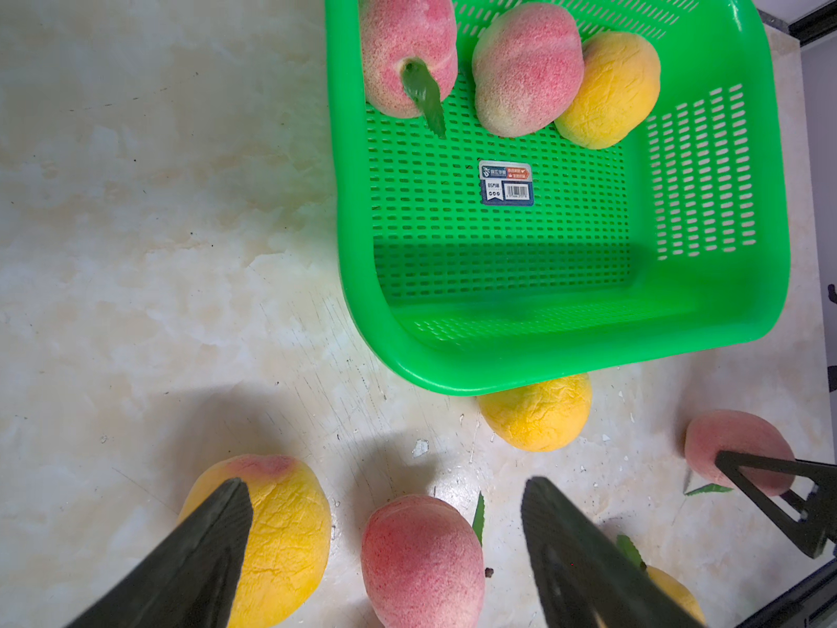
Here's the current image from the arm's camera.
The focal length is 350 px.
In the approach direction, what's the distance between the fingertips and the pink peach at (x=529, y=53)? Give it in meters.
Still 0.205 m.
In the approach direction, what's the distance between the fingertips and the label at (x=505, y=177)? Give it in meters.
Still 0.238 m.
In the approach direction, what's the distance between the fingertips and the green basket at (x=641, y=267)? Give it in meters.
Still 0.263 m.
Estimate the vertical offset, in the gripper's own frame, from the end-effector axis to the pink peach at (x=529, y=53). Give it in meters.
In gripper coordinates, the vertical correction needed to align with the pink peach at (x=529, y=53) is 0.120 m up.
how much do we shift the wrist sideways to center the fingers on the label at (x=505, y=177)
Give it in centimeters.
For the label at (x=505, y=177): 10.2 cm right.
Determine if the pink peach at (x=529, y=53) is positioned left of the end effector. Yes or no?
No.
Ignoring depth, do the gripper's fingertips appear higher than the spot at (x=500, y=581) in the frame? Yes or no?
Yes.
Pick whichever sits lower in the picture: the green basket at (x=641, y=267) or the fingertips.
The fingertips are lower in the picture.
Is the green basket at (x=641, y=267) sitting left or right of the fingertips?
Right.
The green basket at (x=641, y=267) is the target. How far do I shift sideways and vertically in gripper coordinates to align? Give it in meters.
It's 0.258 m right and 0.039 m down in the gripper's frame.
